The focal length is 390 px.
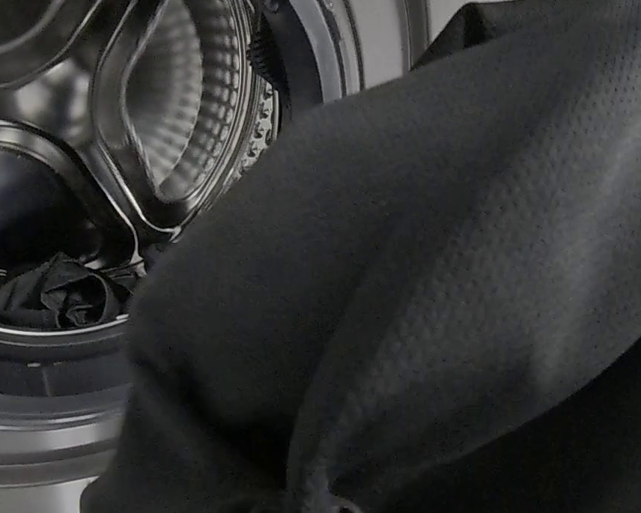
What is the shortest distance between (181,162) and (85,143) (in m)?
0.14

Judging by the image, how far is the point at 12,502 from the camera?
0.705 ft

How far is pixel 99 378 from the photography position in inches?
9.81

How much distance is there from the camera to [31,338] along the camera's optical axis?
25.1 cm

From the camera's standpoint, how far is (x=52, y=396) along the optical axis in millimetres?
215

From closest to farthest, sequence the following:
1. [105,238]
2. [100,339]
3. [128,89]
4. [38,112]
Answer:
[100,339] < [38,112] < [128,89] < [105,238]

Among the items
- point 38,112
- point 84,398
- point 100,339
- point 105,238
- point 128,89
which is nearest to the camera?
point 84,398

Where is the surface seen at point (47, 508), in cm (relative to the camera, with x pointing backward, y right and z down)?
(-24.4, -23.3, 21.2)

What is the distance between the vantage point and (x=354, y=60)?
234 mm

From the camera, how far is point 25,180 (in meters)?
0.38

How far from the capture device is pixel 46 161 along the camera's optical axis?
381mm

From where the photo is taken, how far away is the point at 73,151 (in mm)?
392

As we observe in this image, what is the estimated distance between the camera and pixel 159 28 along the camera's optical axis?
1.320 feet

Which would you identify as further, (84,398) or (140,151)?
(140,151)

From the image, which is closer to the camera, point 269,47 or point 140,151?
point 269,47

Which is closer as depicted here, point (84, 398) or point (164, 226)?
point (84, 398)

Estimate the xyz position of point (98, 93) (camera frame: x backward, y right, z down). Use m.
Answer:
(-0.374, -0.239, -0.183)

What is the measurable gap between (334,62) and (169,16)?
1.025ft

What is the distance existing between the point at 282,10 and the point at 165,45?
30.7 cm

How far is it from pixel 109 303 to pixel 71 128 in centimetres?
22.1

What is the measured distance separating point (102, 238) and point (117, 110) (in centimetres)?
18.0

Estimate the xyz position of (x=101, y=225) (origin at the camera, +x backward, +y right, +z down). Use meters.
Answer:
(-0.473, -0.290, -0.046)

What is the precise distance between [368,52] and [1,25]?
356 millimetres
